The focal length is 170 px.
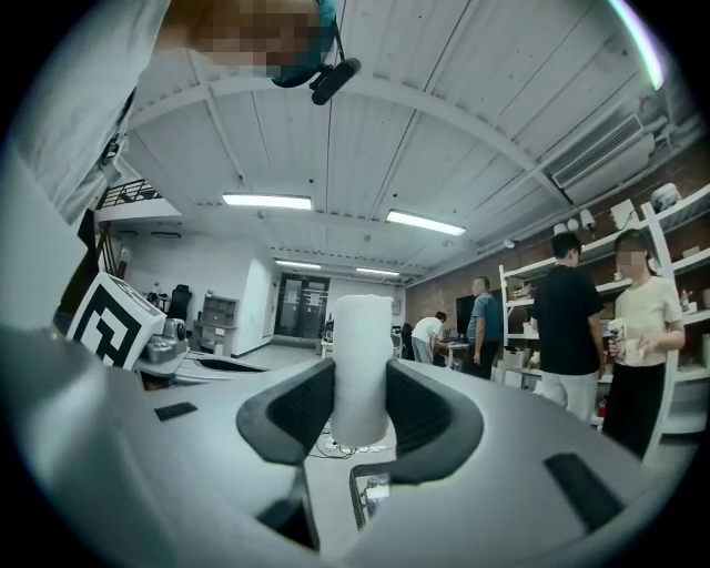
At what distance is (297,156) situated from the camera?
1625 millimetres

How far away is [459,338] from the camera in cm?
305.4

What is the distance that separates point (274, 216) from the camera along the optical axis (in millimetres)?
2518

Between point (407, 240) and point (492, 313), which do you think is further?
point (407, 240)

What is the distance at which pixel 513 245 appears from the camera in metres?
1.797

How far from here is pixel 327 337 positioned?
2588 millimetres

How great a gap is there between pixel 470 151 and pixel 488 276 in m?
2.459

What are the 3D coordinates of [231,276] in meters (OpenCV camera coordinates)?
(-2.878, -0.021, 3.228)

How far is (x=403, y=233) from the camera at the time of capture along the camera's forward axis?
9.545ft

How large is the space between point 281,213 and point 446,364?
4166mm

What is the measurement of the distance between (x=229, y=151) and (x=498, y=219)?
4025 mm

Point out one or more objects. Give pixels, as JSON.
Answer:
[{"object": "shelves", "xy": [521, 302]}, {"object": "white cylinder", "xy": [361, 367]}]

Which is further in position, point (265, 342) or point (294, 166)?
point (265, 342)

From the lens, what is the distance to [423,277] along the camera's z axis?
4.965 m

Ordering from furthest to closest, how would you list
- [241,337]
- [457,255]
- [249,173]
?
[457,255] > [241,337] > [249,173]

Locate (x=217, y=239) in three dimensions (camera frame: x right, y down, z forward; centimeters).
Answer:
(-340.8, -93.7, 327.6)

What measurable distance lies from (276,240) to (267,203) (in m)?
2.109

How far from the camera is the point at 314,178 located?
1955mm
